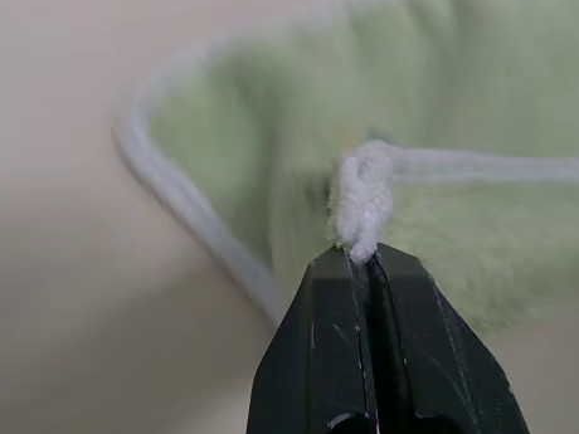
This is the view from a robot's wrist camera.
> From the camera, how far is the spot at pixel 365,5, in centimetres?
21.4
> the spot at pixel 452,37 further than 37 centimeters from cam
True or false?
false
> depth check: the spot at pixel 244,305 vs the spot at pixel 358,155, which is farther
spot at pixel 244,305
